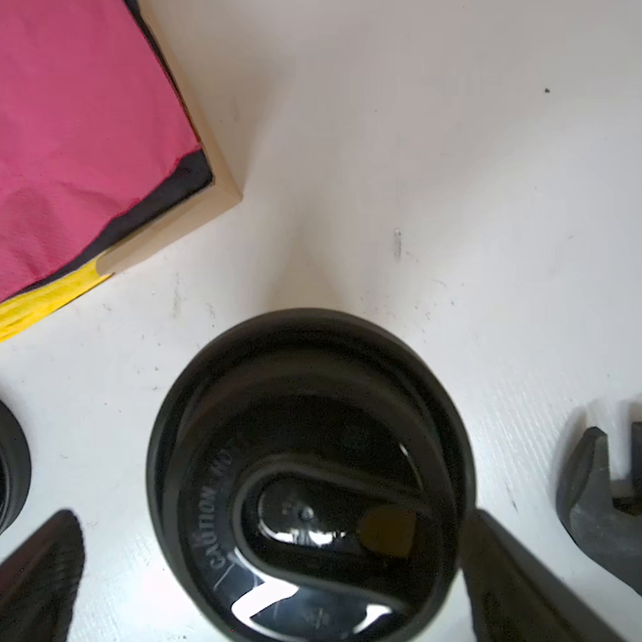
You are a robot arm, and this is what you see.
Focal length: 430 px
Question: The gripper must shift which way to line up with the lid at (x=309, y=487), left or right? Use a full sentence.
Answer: To bring the tool in line with the lid at (x=309, y=487), nudge it right.

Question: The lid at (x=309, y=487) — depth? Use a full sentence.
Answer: In this image, the depth of the lid at (x=309, y=487) is roughly 10.5 centimetres.

